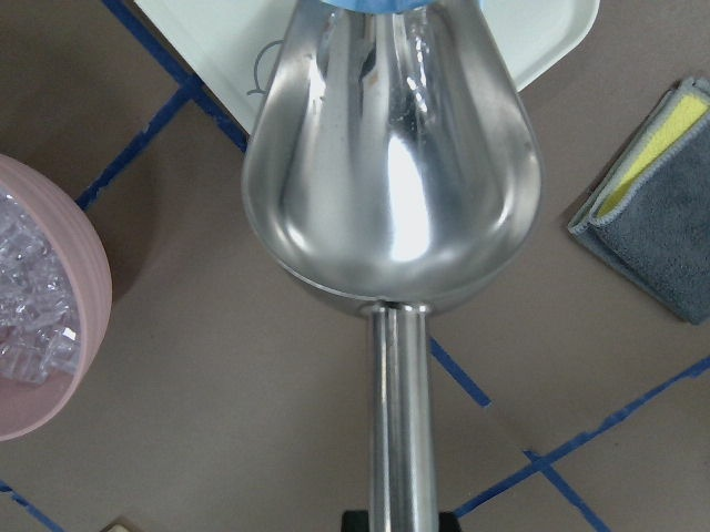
**Give me the range from the camera to the point at (69, 417).
(A) 205mm
(B) 441mm
(C) 950mm
(D) 2044mm**
(B)

**How far back from the point at (341, 191) is the point at (255, 74) along the optical axis?
(A) 118mm
(B) 195mm**
(B)

**How far into the scene is the point at (412, 44), counting from the camera?
(A) 152mm
(B) 295mm
(C) 78mm**
(A)

**how much deeper in the frame is the point at (440, 500) than the point at (649, 62)
(A) 120mm
(B) 212mm**
(A)

**Where along the depth axis is the point at (415, 345), counting from the camera?
(A) 255mm
(B) 66mm
(C) 130mm
(D) 34mm**
(C)

